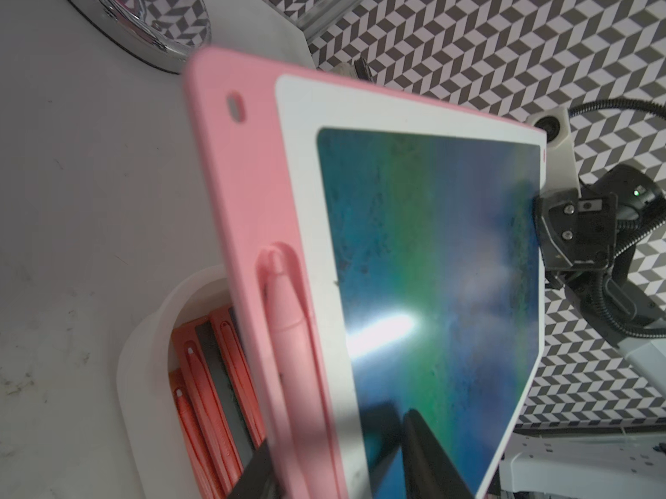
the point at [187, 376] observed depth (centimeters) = 21.3
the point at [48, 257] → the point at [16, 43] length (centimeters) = 13.9
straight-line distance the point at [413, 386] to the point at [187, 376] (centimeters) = 19.1
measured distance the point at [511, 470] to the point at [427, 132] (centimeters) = 45.6
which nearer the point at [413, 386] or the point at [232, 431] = point at [413, 386]
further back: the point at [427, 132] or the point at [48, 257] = point at [48, 257]
